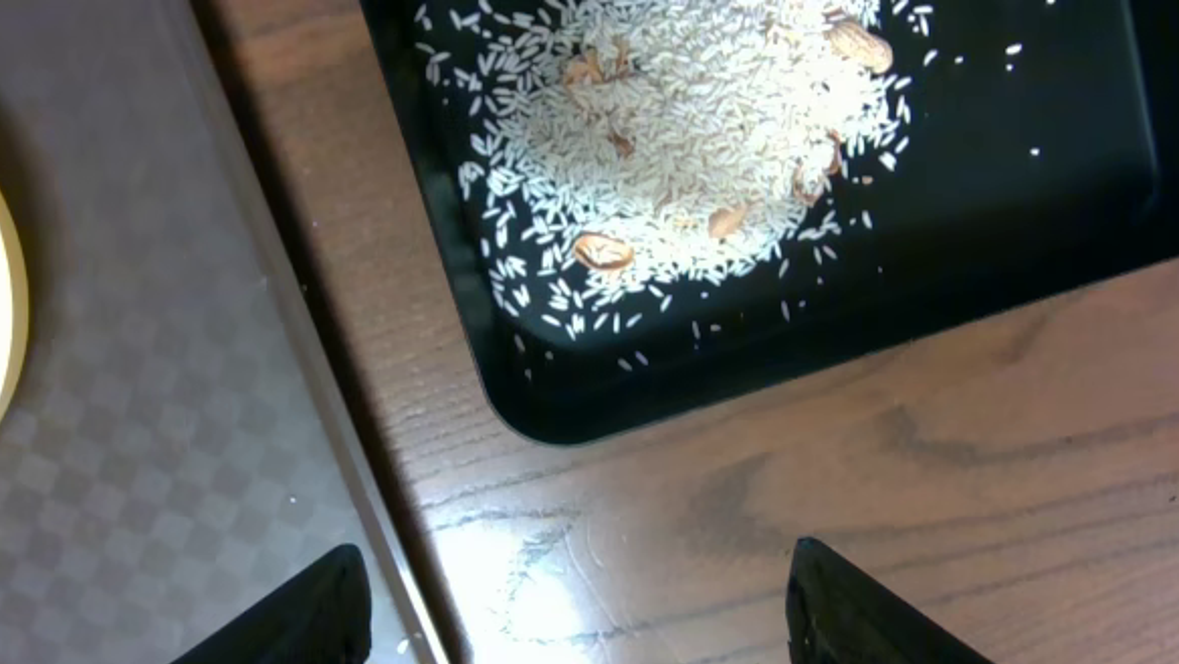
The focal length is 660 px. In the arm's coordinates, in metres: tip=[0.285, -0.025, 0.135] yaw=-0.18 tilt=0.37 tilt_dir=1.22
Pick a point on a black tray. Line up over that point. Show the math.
Black tray: pixel (1008, 225)
Spot straight below the gripper: (544, 456)
Gap right in the image ≈ 0.170 m
Gap up in the image ≈ 0.077 m
Image right, in the arm's axes = (cos(yaw), sin(yaw)) = (cos(-0.18), sin(-0.18)) = (0.984, -0.179)
Image up, in the arm's axes = (-sin(yaw), cos(yaw)) = (0.179, 0.984)
Move = gap right × image right + gap up × image up = 0.170 × (0.984, -0.179) + 0.077 × (0.179, 0.984) = (0.181, 0.045) m
Goal = tip + move = (0.285, -0.025) + (0.181, 0.045) = (0.466, 0.020) m
Distance to move = √(0.181² + 0.045²) = 0.187 m
Lined up before moving (within 0.02 m)? 0.187 ≥ 0.02, so no
